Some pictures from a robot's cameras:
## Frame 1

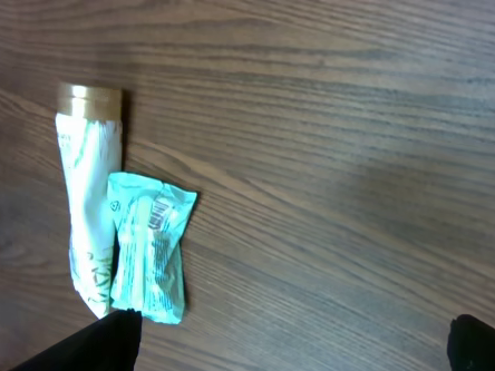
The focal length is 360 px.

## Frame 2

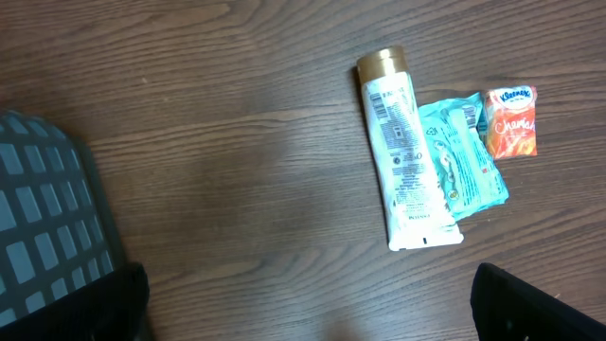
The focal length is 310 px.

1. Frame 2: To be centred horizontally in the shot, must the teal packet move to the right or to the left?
Left
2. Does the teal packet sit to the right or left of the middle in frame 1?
Left
